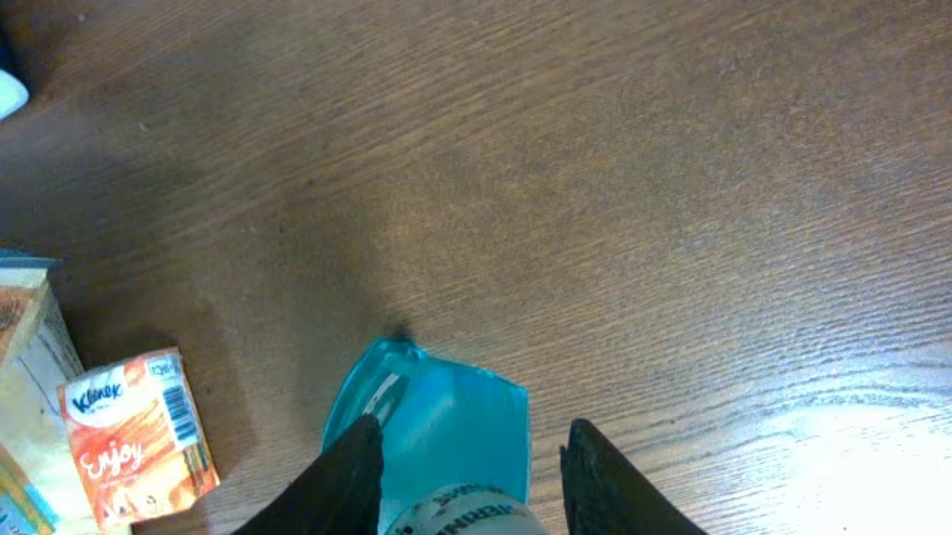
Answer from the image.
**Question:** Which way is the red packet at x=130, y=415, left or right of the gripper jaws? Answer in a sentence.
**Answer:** In the photo, the red packet at x=130, y=415 is found to the left of the gripper.

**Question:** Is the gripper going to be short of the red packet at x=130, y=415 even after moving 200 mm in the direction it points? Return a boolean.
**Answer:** false

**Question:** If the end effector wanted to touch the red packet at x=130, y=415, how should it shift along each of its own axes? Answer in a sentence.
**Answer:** Shift 161 mm to the left, 86 mm down and 102 mm forward.

